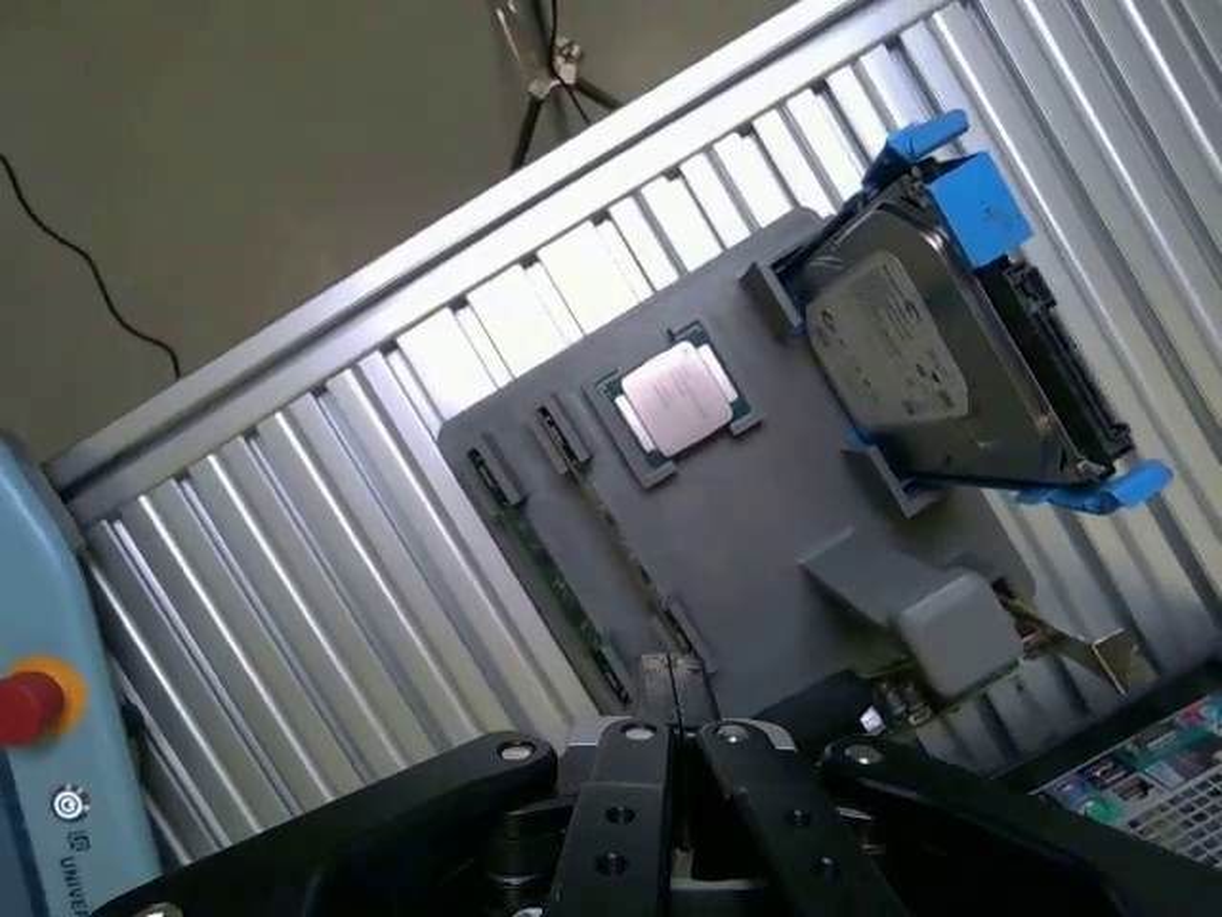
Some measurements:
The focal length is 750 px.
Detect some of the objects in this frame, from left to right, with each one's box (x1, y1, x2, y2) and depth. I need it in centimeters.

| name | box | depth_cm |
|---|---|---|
| gray plastic tray | [439, 212, 1033, 716] | 35.3 |
| black tripod | [489, 0, 622, 174] | 80.4 |
| CPU processor chip | [615, 340, 737, 458] | 33.7 |
| hard disk drive | [779, 160, 1132, 487] | 23.3 |

